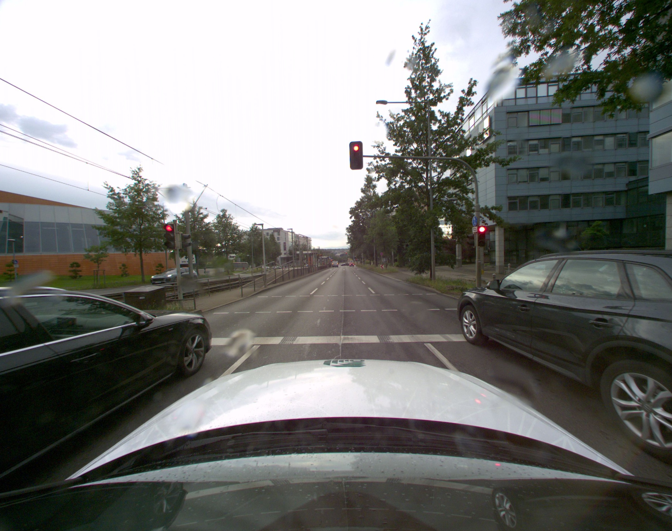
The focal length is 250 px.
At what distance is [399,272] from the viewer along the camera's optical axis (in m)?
35.7

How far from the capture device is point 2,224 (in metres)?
35.5

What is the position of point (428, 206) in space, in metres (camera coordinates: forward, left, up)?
(15.83, -5.52, 3.55)

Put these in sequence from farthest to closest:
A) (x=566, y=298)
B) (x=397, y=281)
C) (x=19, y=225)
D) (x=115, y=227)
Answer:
(x=19, y=225), (x=115, y=227), (x=397, y=281), (x=566, y=298)

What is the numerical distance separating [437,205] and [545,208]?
2464 centimetres

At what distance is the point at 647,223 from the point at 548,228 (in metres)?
9.32

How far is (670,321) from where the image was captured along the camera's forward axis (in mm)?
1877

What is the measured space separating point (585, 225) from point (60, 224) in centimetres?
7078

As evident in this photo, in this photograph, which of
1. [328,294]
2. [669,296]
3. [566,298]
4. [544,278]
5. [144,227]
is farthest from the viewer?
[144,227]

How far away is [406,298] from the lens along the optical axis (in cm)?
1100

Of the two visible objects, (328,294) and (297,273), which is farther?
(297,273)

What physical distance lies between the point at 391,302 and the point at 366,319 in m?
3.29

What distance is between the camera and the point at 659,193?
15.1 metres

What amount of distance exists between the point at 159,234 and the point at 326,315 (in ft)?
105

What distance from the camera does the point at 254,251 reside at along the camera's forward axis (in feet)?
253

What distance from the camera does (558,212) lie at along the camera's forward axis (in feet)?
101

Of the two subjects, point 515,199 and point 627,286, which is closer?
point 627,286

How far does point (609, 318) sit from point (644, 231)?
4166 centimetres

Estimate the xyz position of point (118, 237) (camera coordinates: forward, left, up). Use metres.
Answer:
(28.79, 25.45, 3.00)

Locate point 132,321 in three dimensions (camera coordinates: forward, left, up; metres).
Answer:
(2.68, 2.21, -0.61)

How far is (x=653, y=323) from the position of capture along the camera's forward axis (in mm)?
1967

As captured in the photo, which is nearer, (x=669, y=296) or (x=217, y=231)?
(x=669, y=296)

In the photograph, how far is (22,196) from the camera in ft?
155
